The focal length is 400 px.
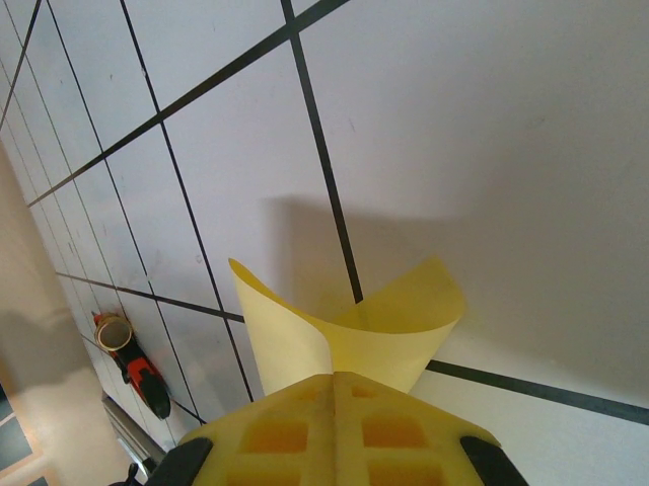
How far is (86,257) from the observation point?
1.302 ft

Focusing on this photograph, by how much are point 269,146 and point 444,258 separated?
0.070m

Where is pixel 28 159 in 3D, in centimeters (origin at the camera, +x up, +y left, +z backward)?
(9.9, 33.1, -44.5)

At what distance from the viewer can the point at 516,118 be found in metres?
0.077

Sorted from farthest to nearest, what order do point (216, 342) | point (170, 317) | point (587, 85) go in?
point (170, 317), point (216, 342), point (587, 85)

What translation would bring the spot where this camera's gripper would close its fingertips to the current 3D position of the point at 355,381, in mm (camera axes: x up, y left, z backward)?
(6, -4, 9)

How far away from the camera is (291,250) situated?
0.145 meters

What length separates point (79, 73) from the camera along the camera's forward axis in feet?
0.790

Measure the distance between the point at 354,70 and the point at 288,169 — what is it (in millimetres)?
41

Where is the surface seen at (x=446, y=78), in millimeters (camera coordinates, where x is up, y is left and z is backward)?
(36, -26, -84)

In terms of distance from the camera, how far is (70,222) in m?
0.398

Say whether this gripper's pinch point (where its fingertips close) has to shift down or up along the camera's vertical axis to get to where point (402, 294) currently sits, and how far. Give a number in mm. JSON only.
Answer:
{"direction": "up", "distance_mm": 21}

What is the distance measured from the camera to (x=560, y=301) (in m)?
0.083

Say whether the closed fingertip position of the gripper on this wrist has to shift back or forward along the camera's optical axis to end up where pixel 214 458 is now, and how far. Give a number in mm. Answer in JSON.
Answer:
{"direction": "back", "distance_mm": 34}

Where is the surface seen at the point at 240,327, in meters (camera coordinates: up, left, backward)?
(-0.039, 0.041, -0.196)

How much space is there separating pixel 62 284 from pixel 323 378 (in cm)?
61.9

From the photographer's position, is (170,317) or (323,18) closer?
(323,18)

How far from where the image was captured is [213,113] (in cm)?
15.1

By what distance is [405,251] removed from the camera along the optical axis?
0.354 feet

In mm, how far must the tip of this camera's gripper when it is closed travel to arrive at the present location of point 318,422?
26

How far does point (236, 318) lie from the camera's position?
0.643 ft

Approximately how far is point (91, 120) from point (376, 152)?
0.750ft

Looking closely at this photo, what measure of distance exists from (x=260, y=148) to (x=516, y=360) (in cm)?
10.1

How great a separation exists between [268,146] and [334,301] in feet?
0.187

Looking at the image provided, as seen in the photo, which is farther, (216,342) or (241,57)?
(216,342)

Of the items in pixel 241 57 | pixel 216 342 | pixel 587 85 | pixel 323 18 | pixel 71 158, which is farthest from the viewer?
pixel 71 158

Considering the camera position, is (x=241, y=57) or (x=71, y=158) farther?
(x=71, y=158)
